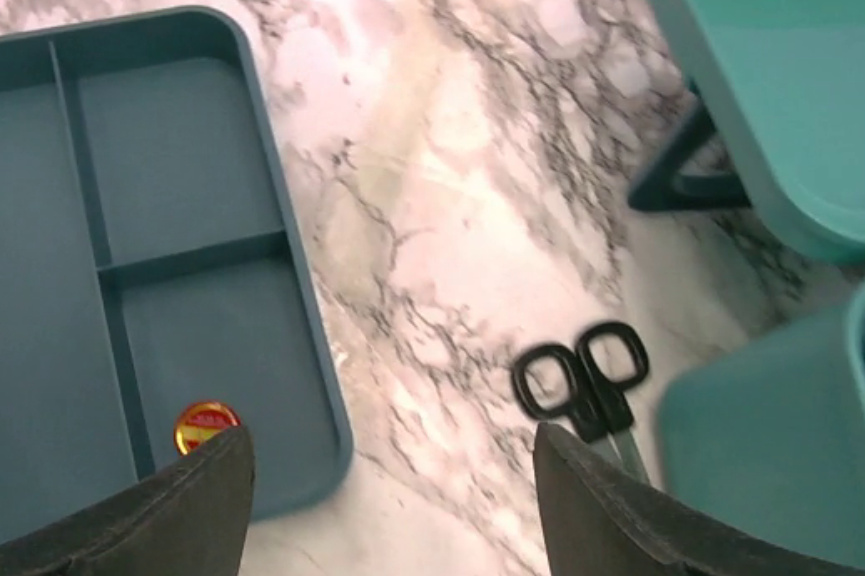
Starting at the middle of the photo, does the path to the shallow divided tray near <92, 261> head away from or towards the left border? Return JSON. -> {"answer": "towards"}
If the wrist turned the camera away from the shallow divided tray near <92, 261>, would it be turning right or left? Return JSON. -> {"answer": "right"}
